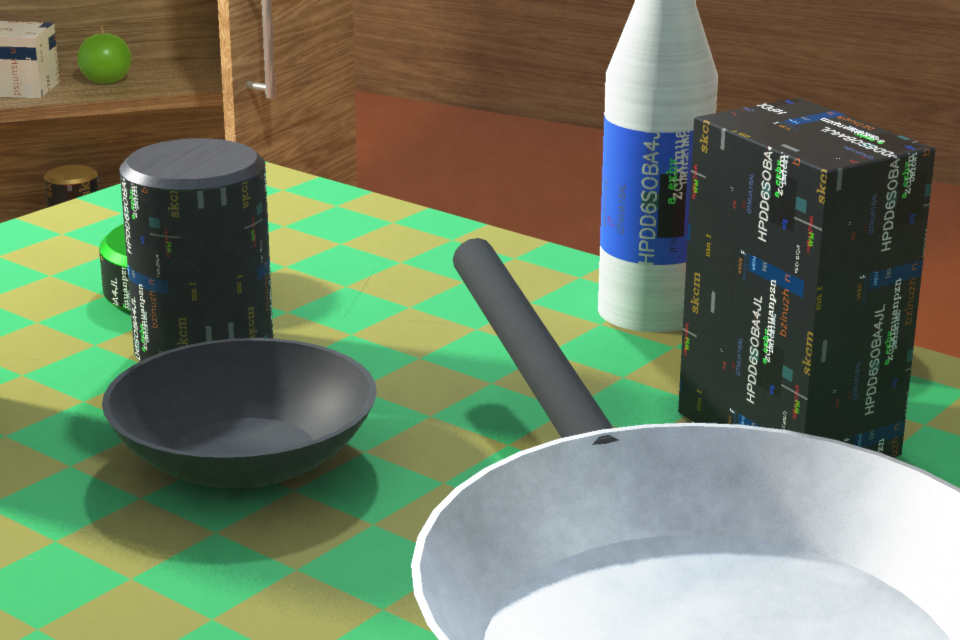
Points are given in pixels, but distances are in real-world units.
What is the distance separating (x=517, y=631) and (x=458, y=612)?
0.102ft

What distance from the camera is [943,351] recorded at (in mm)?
2667

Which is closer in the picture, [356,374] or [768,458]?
[768,458]

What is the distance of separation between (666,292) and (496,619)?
0.310m

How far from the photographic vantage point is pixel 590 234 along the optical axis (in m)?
3.108

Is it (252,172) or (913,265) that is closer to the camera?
(913,265)

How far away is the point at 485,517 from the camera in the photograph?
2.429 ft

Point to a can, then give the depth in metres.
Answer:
(196,244), 0.899 metres

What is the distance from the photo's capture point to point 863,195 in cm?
78.4

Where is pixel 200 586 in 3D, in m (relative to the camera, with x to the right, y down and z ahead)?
(-0.117, 0.111, 0.750)

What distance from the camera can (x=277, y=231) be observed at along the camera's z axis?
1.133 m

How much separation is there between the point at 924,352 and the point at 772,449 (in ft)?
0.725

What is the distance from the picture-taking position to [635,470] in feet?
2.569

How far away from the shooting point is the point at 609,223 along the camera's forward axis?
98.3 centimetres

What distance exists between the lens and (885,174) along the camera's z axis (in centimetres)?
78.6

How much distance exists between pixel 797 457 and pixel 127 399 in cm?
31.5

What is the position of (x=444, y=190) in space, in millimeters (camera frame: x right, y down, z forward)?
(-66, -239, 3314)

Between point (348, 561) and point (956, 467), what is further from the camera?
point (956, 467)
